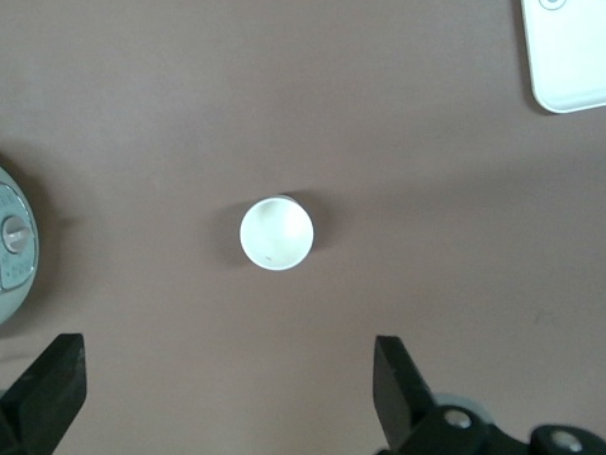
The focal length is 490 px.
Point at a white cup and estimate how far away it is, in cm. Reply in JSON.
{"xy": [277, 231], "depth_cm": 53.0}
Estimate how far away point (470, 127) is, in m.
0.573
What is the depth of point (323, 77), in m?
0.573
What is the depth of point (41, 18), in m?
0.578
